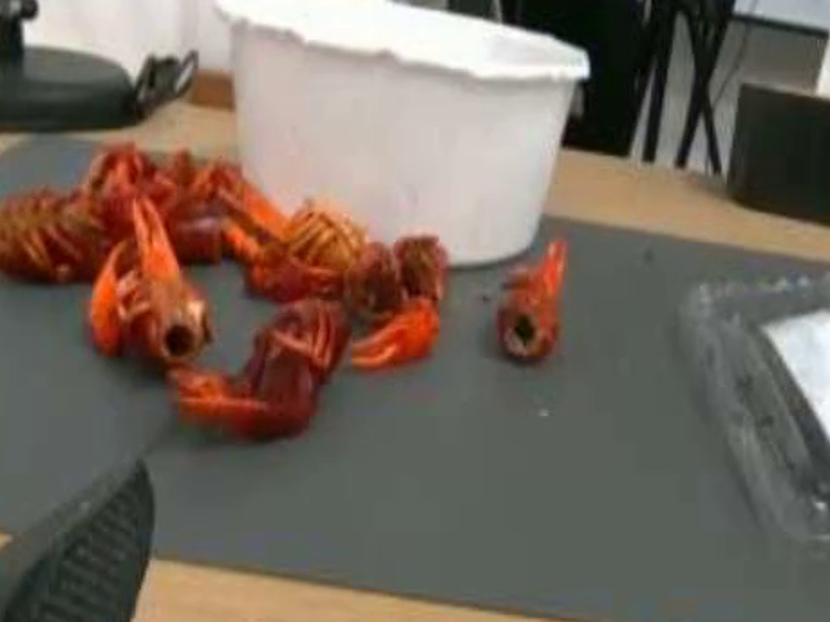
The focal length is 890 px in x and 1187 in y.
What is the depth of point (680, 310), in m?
0.474
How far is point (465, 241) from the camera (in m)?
0.494
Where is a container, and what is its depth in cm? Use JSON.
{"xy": [405, 116], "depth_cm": 45.4}
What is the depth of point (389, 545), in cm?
28.4
